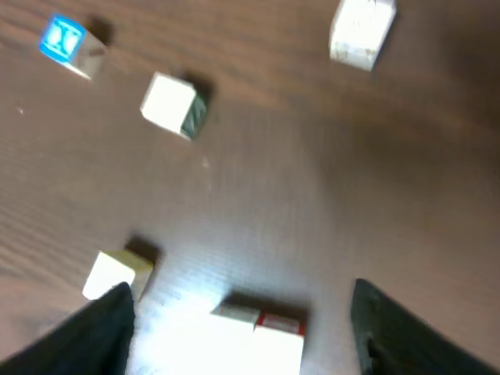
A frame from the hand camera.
Input: Pushed sideways the long way to the frame's border, which border does the ball block located at (173, 108) hit, right or left?
Output: right
Input: If the camera pans left, will the ball block located at (173, 108) drift toward the middle of the frame?
Output: yes
